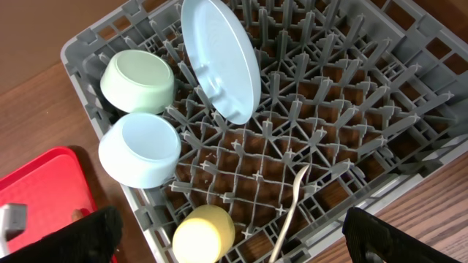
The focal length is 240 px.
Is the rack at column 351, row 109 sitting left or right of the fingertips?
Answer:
right
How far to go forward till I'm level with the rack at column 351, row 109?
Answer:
9.1in
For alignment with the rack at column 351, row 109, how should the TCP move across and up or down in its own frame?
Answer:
right by 6.3in and down by 1.4in
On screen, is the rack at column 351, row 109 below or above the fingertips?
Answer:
above
